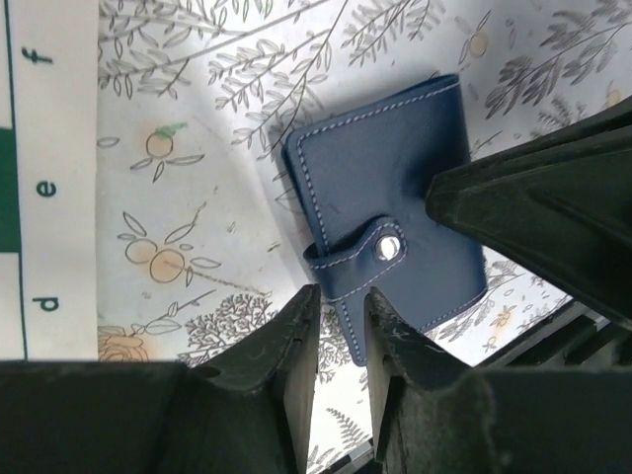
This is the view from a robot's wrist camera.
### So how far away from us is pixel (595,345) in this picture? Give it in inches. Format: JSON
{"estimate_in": 10.7}

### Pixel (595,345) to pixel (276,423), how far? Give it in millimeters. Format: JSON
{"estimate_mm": 289}

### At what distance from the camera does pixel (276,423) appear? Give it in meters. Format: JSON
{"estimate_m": 0.065}

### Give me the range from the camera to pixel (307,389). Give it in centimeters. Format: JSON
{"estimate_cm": 11.1}

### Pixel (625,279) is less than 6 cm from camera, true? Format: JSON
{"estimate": false}

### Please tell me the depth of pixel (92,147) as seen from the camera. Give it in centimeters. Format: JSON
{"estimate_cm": 13.2}

